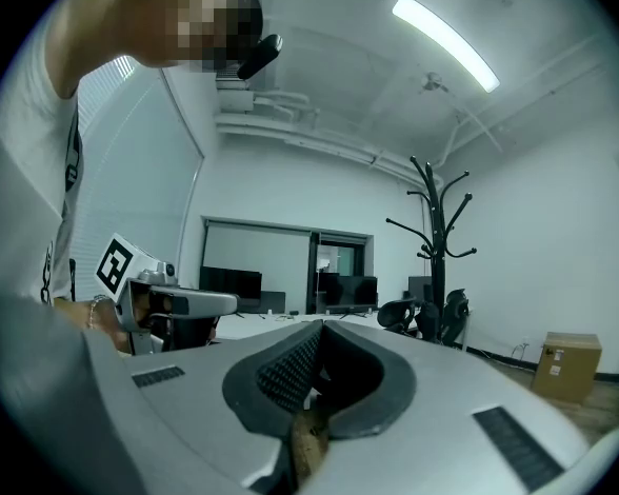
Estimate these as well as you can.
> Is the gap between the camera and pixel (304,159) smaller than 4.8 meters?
Yes
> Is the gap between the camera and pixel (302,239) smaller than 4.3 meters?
Yes
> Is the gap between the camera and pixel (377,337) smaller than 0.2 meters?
Yes
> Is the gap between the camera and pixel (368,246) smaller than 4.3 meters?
Yes
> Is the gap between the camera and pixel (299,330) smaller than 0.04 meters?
No
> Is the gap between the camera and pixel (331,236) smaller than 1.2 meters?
No
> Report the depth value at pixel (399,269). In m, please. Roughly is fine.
Approximately 2.2 meters
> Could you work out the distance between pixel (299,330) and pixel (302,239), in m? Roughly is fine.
Approximately 2.0 meters
